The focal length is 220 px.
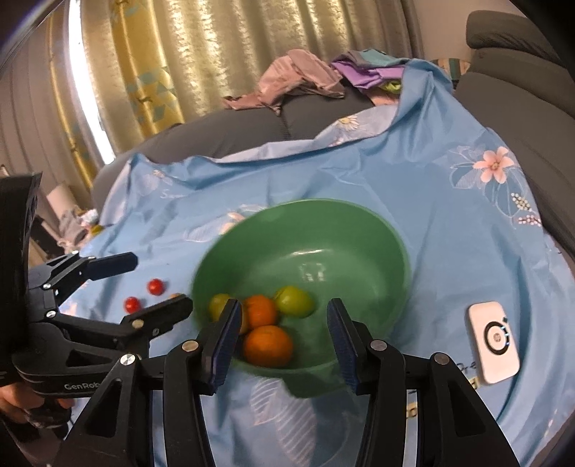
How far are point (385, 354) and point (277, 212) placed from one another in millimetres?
225

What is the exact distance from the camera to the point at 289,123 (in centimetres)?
56.0

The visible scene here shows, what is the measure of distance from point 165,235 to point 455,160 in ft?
2.250

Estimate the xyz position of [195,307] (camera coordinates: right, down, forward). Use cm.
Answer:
(-8.2, 5.5, 18.3)

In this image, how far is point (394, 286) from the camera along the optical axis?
0.179m

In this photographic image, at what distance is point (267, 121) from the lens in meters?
0.561

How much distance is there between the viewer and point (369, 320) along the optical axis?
0.656 feet

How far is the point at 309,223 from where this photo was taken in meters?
0.275

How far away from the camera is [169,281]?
0.328 metres

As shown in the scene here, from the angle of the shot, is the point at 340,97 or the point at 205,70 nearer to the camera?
the point at 340,97

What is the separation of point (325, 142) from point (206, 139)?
13.37 inches

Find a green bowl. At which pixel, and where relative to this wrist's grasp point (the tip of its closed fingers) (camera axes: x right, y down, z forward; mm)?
[323,230], offset (46, -56, 143)

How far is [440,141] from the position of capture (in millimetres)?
429

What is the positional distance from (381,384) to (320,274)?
214 mm

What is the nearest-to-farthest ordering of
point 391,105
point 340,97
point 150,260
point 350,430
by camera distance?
point 350,430
point 150,260
point 391,105
point 340,97

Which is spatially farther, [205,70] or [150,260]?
[205,70]

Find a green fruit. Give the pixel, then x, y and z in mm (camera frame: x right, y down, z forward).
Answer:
(295,300), at (9, 55, 220)

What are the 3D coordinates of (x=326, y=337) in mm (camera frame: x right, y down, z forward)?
(40, 92, 208)

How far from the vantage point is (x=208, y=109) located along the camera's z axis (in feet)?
2.780
